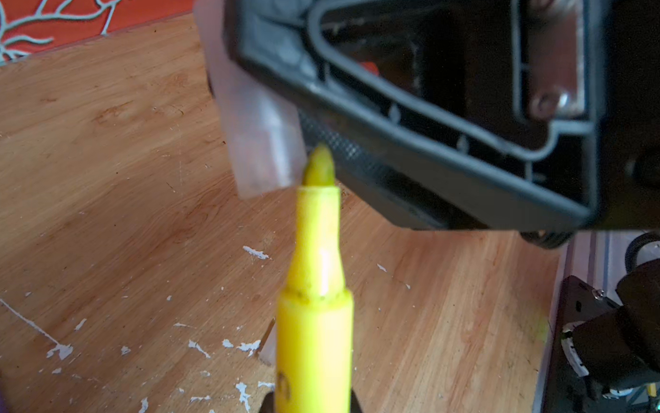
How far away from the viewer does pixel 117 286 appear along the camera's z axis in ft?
0.88

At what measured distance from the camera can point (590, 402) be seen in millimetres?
322

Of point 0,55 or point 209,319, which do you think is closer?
point 209,319

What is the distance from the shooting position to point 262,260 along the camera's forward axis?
0.33 m

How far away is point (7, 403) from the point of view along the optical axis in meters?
0.20

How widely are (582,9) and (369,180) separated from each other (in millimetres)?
55

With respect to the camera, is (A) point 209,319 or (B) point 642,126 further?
(A) point 209,319

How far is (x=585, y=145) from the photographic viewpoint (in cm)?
7.4

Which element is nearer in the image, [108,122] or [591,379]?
[591,379]

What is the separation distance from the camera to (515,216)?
0.256 ft

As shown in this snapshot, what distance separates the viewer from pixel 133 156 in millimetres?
361

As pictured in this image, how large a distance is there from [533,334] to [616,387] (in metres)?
0.07

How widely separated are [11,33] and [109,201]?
310 mm

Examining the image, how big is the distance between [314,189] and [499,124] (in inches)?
1.88

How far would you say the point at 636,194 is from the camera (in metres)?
0.07

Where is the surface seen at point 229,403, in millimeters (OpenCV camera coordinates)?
(-80, 145, 240)

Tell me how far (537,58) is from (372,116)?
0.146ft

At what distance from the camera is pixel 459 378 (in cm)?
30.8

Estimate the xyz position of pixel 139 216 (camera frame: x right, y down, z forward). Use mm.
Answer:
(-197, 10, 317)

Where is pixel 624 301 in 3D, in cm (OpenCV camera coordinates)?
(25.3, 7.8, 29.9)

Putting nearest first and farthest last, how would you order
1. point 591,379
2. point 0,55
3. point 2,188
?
1. point 2,188
2. point 591,379
3. point 0,55

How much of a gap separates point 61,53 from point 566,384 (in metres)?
0.72

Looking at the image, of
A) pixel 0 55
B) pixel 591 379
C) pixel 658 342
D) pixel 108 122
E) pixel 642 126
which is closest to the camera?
pixel 642 126
